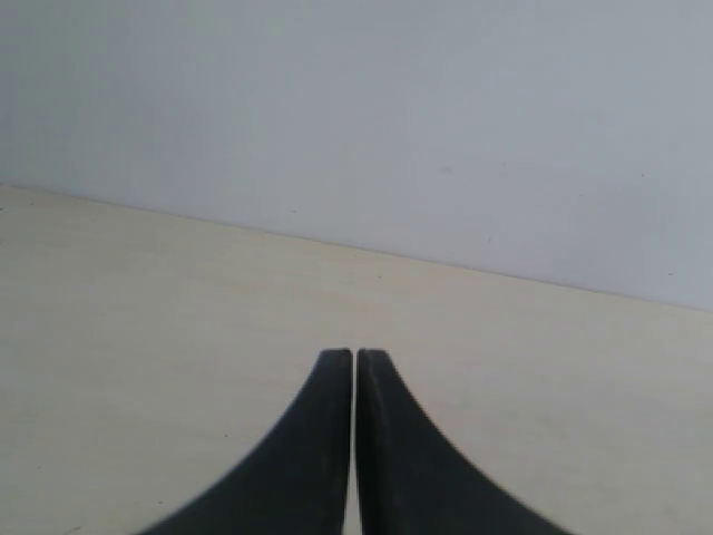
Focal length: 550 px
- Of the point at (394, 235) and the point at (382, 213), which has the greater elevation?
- The point at (382, 213)
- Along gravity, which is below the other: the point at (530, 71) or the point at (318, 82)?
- The point at (318, 82)
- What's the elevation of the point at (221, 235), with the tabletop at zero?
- Around 0.00 meters
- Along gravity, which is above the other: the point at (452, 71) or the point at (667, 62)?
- The point at (667, 62)
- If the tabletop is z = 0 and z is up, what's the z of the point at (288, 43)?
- Around 0.23 meters
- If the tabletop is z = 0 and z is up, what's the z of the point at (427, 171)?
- Around 0.12 meters
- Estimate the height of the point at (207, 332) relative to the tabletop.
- Around 0.00 meters
